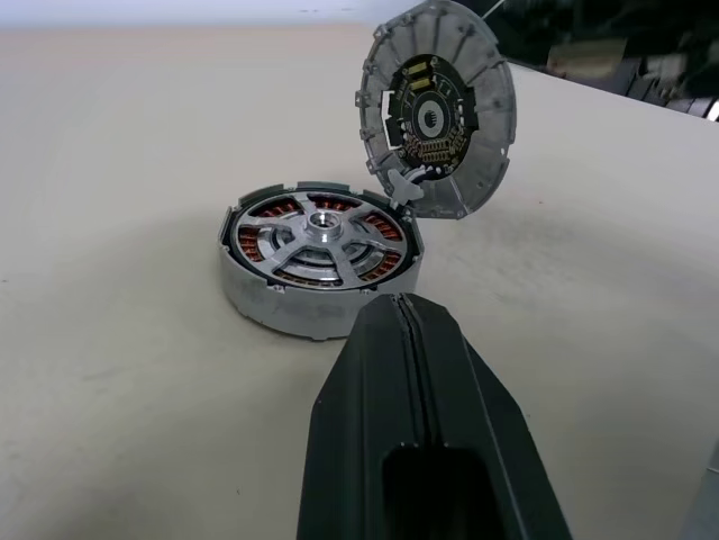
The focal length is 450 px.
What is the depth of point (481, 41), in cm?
14.7
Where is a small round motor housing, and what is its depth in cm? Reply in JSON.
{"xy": [310, 250], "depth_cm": 19.2}
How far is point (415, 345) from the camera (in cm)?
7.2
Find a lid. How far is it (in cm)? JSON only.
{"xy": [435, 96], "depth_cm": 17.3}
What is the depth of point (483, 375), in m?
0.07
